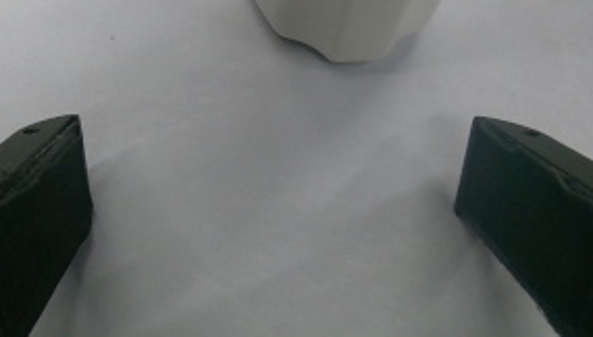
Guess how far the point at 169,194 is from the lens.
102 millimetres or so.
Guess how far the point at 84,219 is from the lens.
89 millimetres or so.
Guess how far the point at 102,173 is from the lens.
102 millimetres or so.
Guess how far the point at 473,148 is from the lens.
87 millimetres or so.
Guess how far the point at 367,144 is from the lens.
112 millimetres or so.
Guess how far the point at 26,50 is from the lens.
110 millimetres or so.
